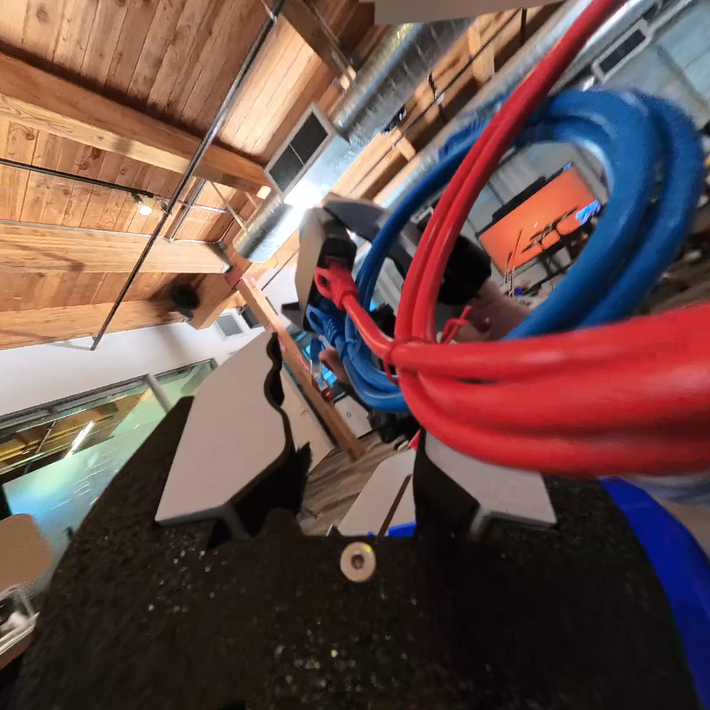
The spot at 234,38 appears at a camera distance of 213 centimetres.
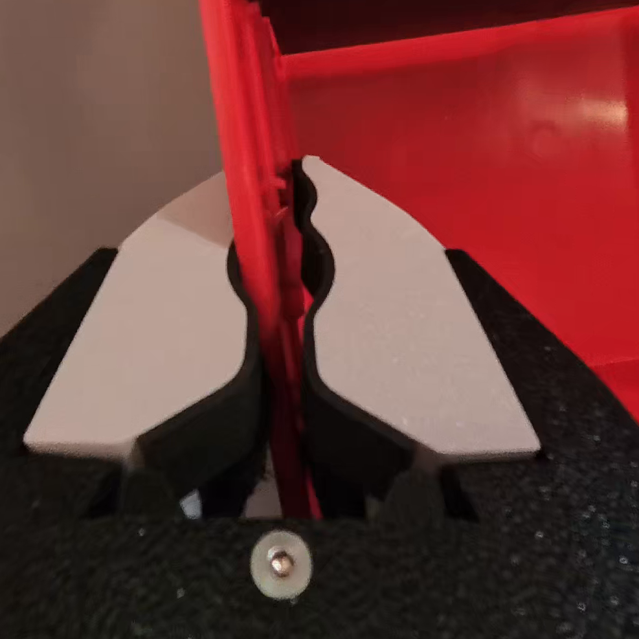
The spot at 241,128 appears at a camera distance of 9 centimetres.
